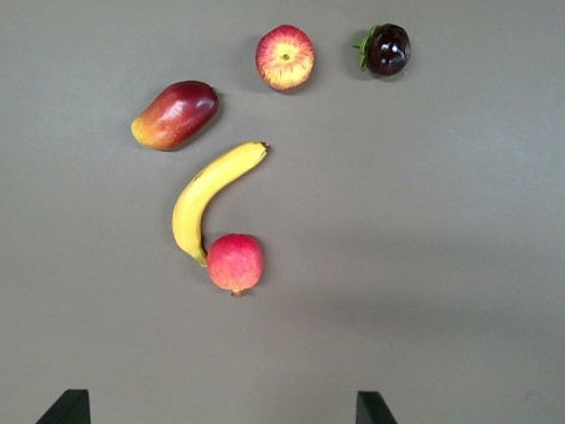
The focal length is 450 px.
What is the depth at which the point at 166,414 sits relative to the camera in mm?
675

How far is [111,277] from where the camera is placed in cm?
65.2

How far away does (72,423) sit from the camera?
12.8 centimetres

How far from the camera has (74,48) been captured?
0.619 m

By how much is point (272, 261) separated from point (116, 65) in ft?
1.143

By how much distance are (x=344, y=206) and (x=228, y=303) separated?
220mm

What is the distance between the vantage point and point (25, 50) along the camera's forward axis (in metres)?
0.617

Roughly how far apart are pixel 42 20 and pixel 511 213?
70.1cm

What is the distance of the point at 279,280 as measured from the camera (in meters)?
0.656

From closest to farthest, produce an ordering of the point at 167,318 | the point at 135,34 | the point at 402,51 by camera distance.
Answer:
the point at 402,51 < the point at 135,34 < the point at 167,318

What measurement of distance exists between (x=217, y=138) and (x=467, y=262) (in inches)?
15.53

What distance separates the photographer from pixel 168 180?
0.639m

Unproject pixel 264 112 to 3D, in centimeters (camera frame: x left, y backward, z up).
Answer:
(2.6, -63.3, 13.6)

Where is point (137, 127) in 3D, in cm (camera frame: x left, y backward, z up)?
(19.1, -59.1, 11.0)

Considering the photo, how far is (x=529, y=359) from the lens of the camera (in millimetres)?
674

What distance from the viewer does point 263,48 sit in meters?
0.567

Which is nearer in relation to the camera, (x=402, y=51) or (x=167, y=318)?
(x=402, y=51)

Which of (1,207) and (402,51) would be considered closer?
(402,51)

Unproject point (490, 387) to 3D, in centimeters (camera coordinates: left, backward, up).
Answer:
(-31.1, -67.7, -26.2)

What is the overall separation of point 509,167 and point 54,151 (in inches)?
25.10

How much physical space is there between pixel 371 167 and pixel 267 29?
23.3 centimetres

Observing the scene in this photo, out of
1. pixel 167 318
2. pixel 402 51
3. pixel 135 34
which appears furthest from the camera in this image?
pixel 167 318
